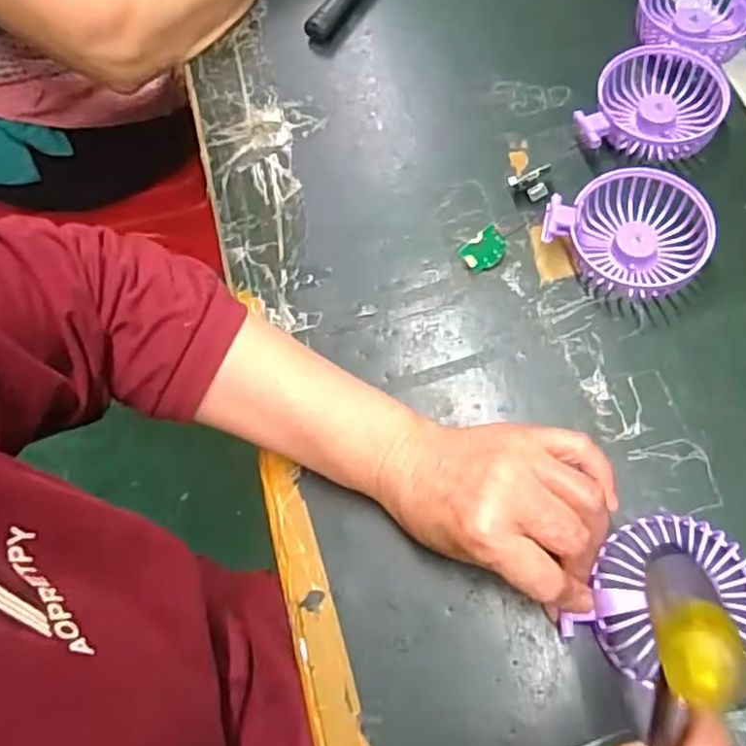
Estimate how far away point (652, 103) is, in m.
0.471
